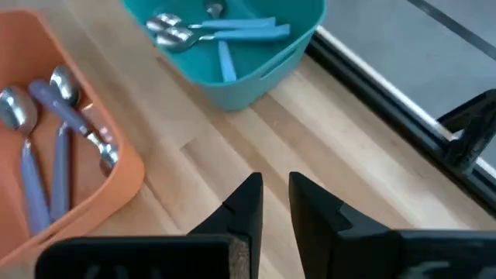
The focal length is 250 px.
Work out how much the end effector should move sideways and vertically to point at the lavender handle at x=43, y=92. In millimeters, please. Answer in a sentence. The offset is 234 mm to the left and 10 mm up.
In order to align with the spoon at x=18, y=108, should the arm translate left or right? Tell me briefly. From what I can see, left.
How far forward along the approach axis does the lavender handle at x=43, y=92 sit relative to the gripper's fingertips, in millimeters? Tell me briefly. About 170 mm, forward only.
